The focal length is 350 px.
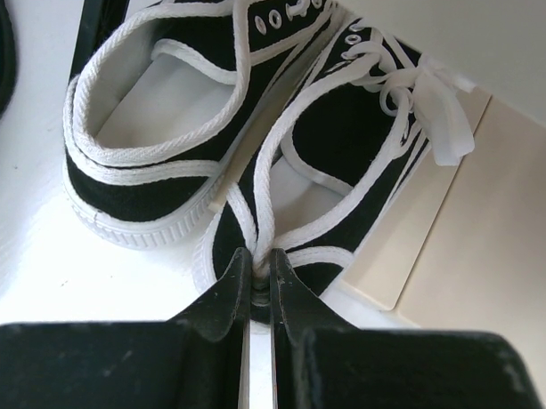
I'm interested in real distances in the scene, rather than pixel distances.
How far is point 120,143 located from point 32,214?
9.9 cm

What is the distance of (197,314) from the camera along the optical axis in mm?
79

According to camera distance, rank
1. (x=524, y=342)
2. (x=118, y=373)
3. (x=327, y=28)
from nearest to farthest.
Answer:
(x=118, y=373), (x=327, y=28), (x=524, y=342)

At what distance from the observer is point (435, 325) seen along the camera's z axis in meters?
0.22

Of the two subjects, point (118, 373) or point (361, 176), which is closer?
point (118, 373)

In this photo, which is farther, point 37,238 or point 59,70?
point 59,70

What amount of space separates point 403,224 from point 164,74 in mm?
177

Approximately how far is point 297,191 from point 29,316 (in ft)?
0.60

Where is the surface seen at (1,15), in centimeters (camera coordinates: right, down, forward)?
(-18.7, -13.1, 24.0)

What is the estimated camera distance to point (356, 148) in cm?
18.9

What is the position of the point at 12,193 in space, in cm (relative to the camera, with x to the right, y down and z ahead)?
(-17.2, -0.7, 22.7)

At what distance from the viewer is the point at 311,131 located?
0.614 ft

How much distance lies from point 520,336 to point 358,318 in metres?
0.11

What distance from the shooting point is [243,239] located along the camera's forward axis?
0.15m

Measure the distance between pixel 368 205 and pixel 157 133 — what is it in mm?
118

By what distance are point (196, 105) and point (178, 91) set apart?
0.041 ft

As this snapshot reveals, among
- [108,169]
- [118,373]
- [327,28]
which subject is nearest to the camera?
[118,373]

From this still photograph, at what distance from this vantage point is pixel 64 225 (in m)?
0.23

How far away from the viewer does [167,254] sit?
23.4cm

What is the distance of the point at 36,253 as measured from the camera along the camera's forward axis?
222 millimetres

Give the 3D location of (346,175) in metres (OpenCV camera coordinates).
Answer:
(0.040, -0.016, 0.190)

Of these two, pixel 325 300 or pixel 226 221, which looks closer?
pixel 226 221

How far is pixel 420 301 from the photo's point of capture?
22.6 centimetres
